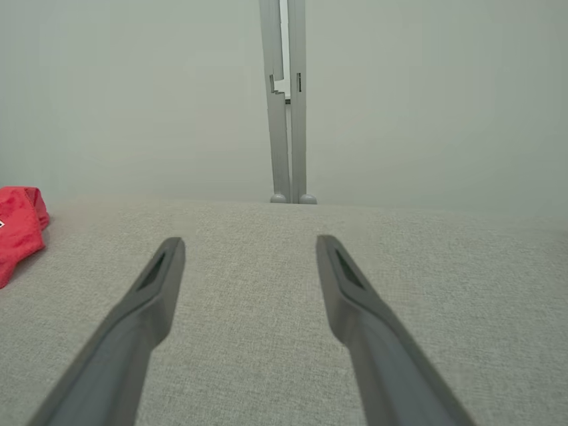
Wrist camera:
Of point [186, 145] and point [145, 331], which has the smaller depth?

Between point [186, 145] and point [145, 331], the one more in the foreground is point [145, 331].

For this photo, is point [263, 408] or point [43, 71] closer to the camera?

Comparing point [263, 408] and point [43, 71], the smaller distance from the camera belongs to point [263, 408].

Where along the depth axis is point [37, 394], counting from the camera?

The distance from the camera to point [37, 394] is 216 millimetres.

